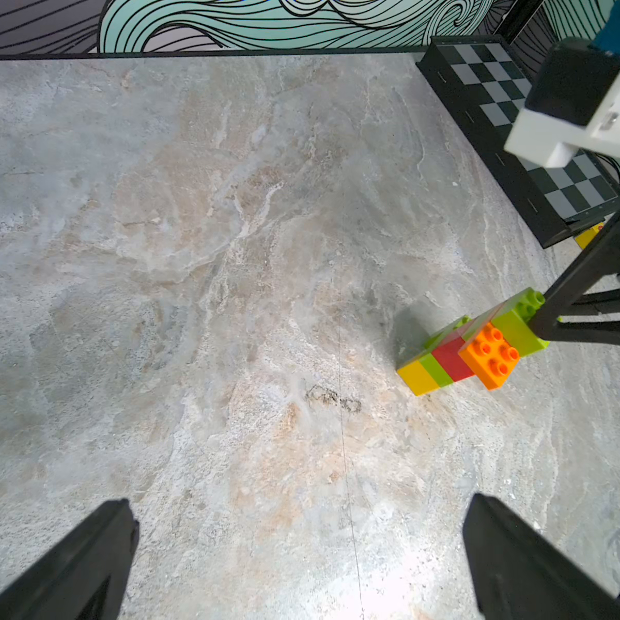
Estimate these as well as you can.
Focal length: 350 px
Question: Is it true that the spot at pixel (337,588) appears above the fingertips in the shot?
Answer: no

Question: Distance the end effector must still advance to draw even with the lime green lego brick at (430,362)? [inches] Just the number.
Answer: 8.0

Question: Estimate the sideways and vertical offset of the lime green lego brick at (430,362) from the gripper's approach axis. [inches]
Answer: 4.7 to the right; 3.6 down

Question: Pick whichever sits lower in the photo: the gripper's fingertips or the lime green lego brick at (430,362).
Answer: the gripper's fingertips

